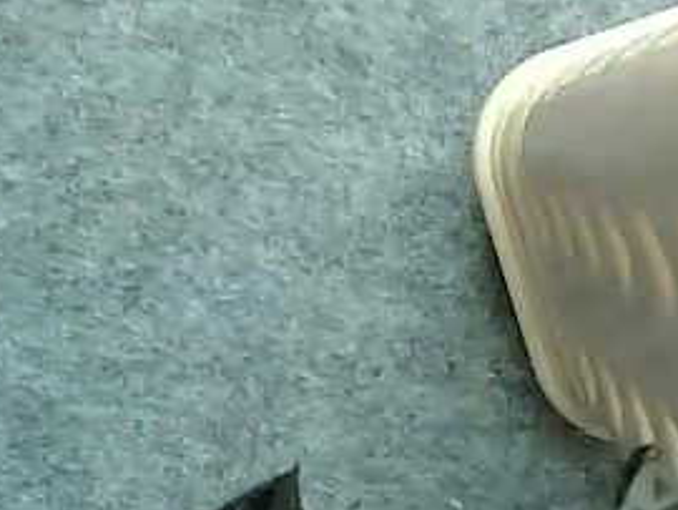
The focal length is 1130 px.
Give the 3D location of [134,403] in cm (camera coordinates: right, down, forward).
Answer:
(-4.4, 3.2, 24.3)

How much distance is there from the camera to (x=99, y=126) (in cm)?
23.4

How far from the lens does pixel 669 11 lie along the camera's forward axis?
21.4cm

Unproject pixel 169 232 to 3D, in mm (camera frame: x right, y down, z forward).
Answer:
(-35, -5, 236)

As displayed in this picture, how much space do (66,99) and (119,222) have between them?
1.05 inches

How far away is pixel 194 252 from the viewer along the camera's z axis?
236mm

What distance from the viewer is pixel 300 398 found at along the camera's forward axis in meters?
0.24

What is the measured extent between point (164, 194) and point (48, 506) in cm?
7.5

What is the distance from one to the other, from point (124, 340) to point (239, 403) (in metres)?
0.03

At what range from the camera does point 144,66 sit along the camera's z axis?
0.759ft

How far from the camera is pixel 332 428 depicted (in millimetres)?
238

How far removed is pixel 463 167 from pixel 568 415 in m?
0.05

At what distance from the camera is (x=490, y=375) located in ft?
0.76

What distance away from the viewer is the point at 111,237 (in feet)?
0.78

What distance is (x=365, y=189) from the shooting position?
22.9 centimetres

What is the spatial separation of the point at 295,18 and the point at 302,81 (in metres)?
0.01

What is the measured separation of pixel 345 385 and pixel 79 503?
0.217 feet

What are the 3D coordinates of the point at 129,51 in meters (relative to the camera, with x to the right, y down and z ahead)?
(-0.042, -0.040, 0.231)
